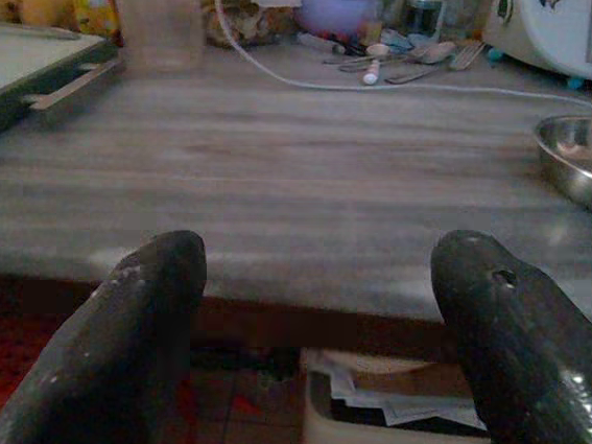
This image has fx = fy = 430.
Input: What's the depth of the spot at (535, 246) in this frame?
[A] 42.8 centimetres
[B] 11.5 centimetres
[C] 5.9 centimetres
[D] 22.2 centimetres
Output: [D]
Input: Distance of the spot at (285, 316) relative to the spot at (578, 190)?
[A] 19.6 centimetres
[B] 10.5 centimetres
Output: [A]
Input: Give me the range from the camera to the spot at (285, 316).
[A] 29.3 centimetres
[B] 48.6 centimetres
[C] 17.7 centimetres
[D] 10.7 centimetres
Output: [C]
